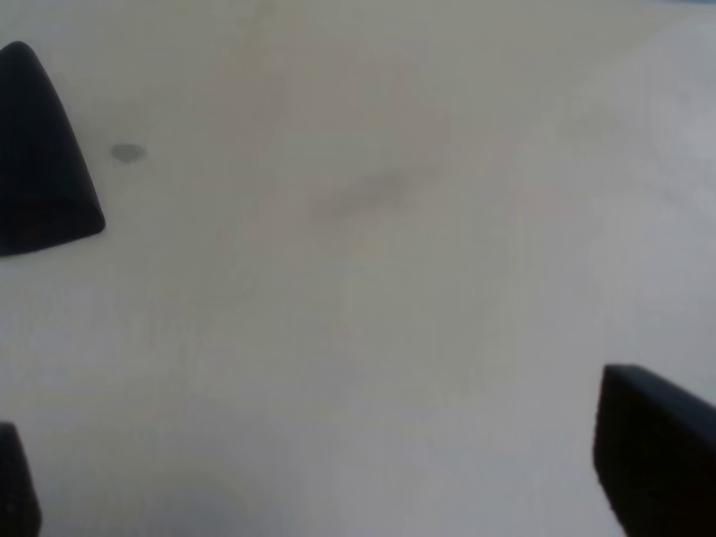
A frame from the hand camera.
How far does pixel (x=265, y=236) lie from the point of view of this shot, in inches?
17.6
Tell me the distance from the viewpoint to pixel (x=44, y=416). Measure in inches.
15.1
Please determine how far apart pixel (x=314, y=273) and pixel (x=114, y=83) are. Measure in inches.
9.3
